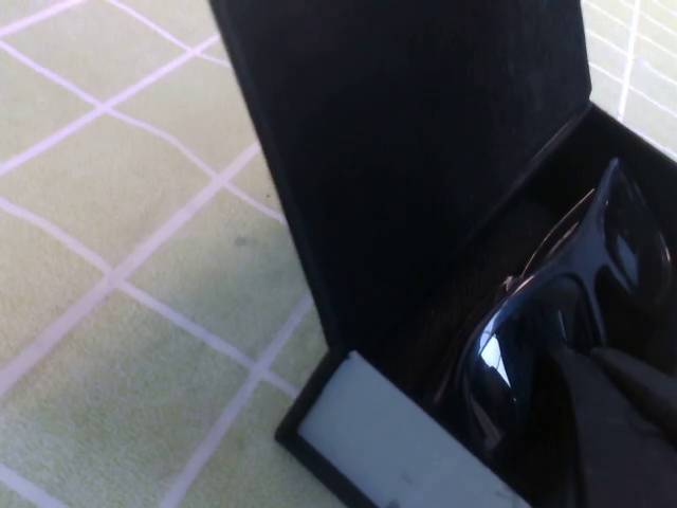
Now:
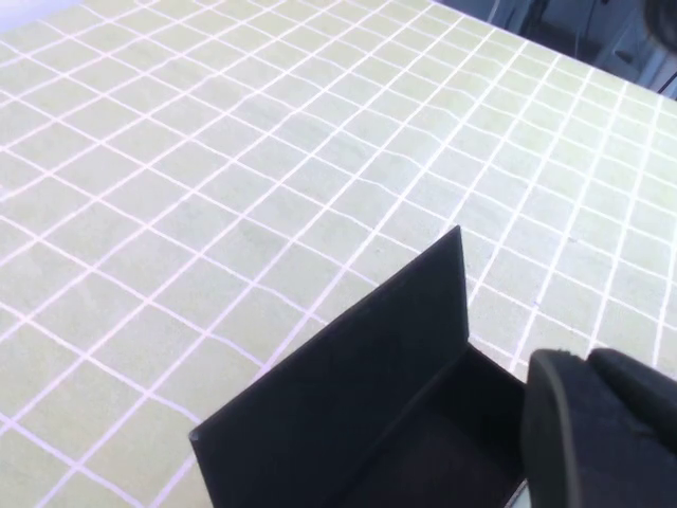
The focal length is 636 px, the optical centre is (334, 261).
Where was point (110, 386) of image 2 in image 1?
[35, 84]
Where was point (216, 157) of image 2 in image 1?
out of view
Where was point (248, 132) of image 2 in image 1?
out of view
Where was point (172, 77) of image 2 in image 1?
out of view
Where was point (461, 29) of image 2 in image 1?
out of view
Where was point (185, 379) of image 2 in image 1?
[167, 101]
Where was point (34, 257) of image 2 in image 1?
out of view
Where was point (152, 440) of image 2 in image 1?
[116, 172]
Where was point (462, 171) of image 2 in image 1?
out of view
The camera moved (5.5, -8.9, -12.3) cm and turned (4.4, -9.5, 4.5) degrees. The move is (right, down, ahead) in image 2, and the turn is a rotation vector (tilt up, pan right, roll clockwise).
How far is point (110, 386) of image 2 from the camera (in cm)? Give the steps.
Same point in image 1: (35, 84)
Lens distortion: small
Corrected for the turn = (35, 84) rotated by (-4.4, 9.5, -4.5) degrees = (149, 163)
Disparity in y = 163 - 386 = -223 px
Pixels from centre = 163 - 261 = -98 px
Depth = (focal length * move down - pixels from centre * move ahead) / disparity = (636 * (-8.9) - (-98) * (-12.3)) / (-223) = (-5660.4 - 1205.4) / (-223) = -6865.8 / (-223) = 30.8 cm
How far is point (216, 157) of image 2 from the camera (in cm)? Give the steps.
Same point in image 1: out of view, so can't triangulate
Depth by eye: about 44.4 cm
